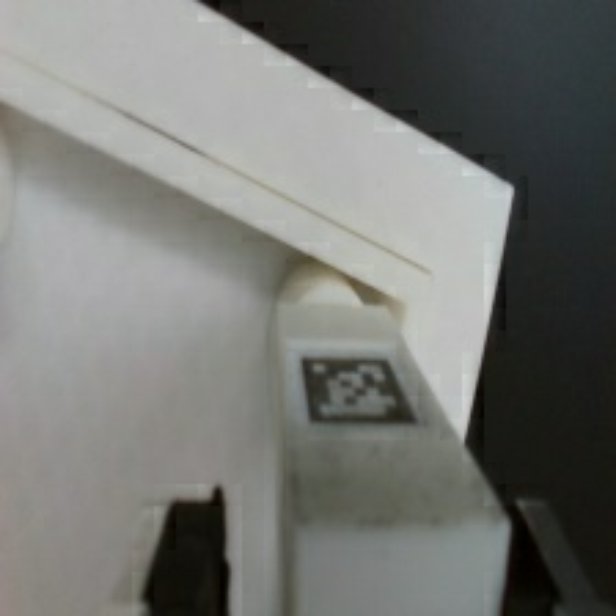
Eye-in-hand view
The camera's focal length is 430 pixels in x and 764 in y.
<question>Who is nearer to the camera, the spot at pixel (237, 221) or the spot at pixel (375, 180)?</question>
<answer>The spot at pixel (375, 180)</answer>
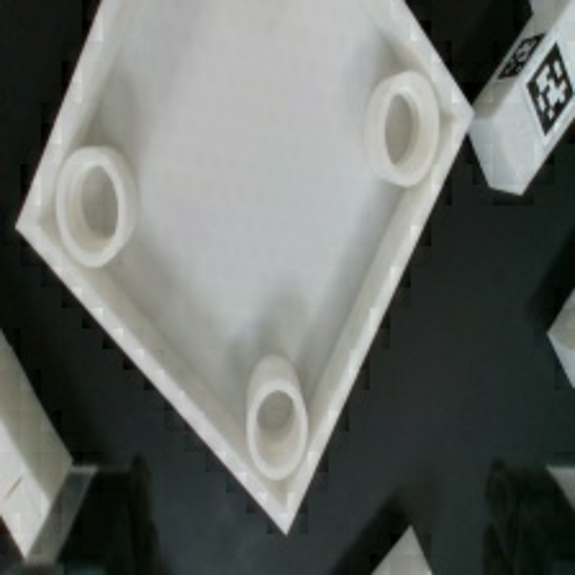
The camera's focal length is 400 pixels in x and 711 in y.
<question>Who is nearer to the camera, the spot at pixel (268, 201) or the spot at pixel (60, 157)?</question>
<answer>The spot at pixel (60, 157)</answer>
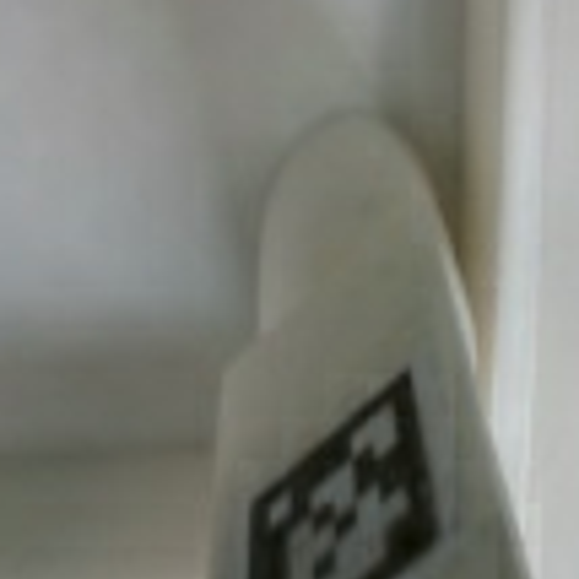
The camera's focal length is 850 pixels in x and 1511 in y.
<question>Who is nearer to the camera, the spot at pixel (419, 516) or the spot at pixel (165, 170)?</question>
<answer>The spot at pixel (419, 516)</answer>
